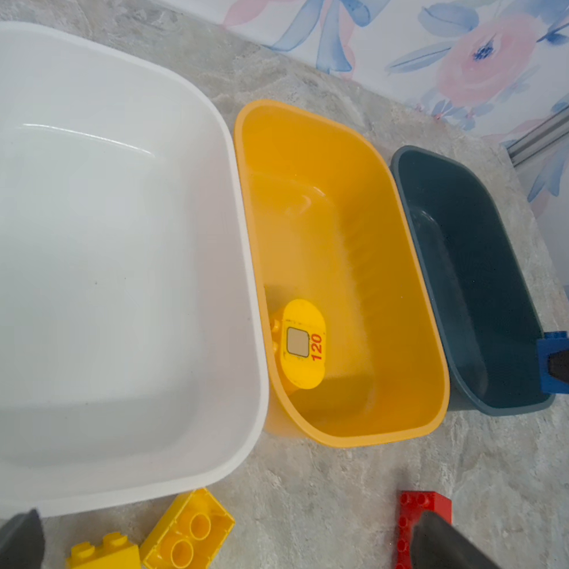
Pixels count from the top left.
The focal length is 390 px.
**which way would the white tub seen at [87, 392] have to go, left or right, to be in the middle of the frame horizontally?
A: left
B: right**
B: right

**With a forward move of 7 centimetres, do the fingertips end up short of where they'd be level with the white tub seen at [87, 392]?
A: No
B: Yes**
B: Yes

